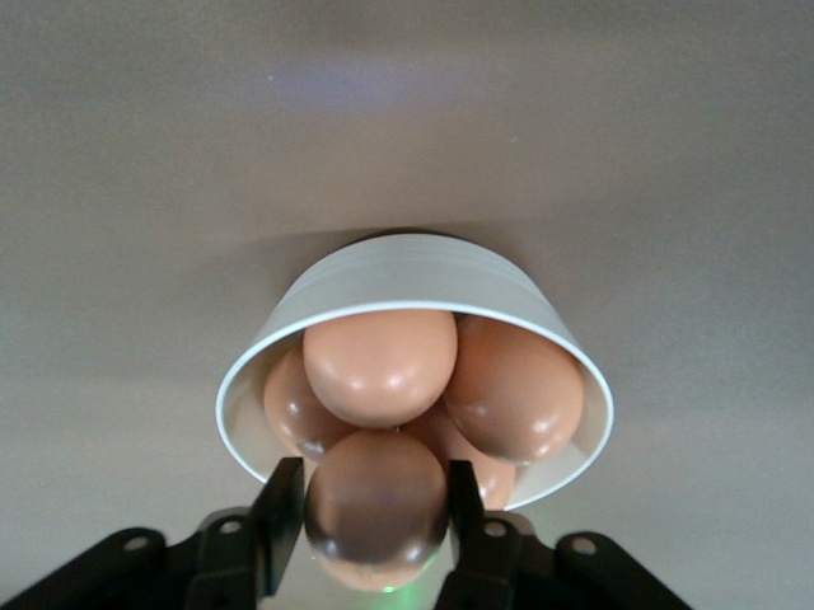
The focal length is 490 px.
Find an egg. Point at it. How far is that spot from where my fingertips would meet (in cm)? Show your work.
Where the fingertips would meet: at (377, 486), depth ≈ 16.4 cm
Egg: at (375, 510), depth ≈ 12.3 cm
Forward = object depth - fingertip depth = 12.3 - 16.4 = -4.1 cm
Right of the fingertips ≈ 0.2 cm
Down from the fingertips ≈ -0.9 cm
Distance = √(forward² + right² + down²) = √((-4.1)² + 0.2² + (-0.9)²) = 4.2 cm
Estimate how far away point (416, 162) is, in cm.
13.6
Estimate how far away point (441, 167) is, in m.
0.14
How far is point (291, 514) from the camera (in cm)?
14.5
